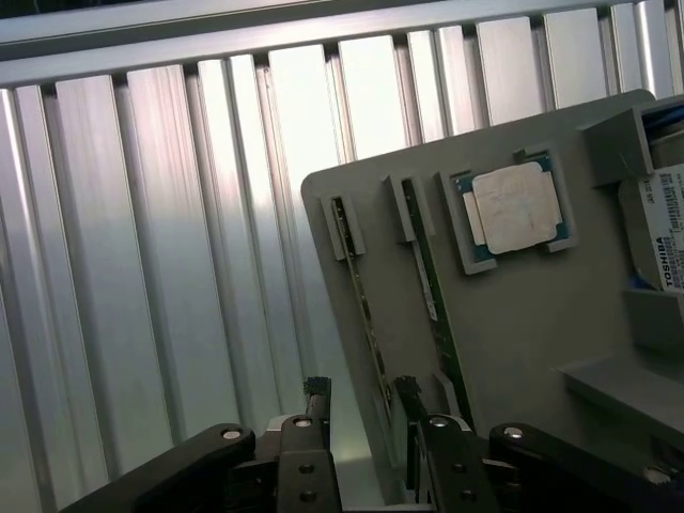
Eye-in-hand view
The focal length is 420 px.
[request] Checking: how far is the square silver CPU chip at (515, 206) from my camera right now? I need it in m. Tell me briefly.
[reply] Roughly 0.221 meters from the viewpoint.
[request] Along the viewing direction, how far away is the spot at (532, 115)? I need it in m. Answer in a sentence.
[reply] It's about 0.235 meters away.
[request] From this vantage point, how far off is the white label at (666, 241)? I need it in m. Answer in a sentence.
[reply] It's 0.202 meters away.
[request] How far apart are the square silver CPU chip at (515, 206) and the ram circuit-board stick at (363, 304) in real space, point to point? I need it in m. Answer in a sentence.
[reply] I get 0.095 meters.
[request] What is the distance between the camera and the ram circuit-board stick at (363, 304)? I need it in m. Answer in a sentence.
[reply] Its depth is about 0.229 meters.
